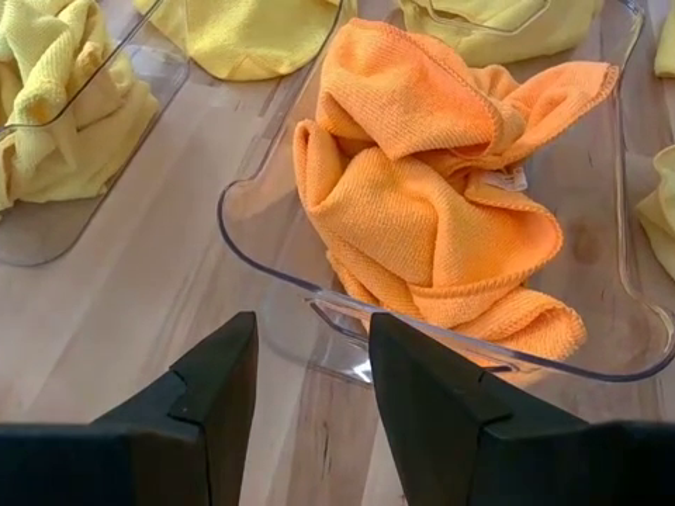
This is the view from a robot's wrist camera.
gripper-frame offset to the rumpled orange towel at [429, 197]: 2.7 inches right, 0.1 inches up, 5.4 inches forward
